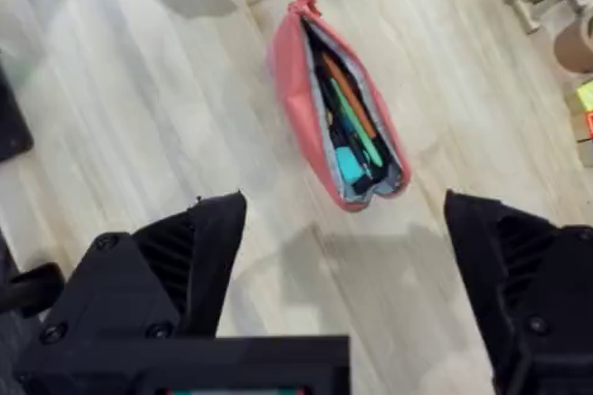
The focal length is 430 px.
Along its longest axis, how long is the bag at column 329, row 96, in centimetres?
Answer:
21.1 centimetres
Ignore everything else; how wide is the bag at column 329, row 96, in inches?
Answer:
3.5 inches
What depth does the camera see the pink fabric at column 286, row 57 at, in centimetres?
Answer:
44.6 centimetres
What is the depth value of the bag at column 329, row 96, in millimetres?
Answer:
472 millimetres
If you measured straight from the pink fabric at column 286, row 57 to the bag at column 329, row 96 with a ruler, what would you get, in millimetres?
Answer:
62 millimetres
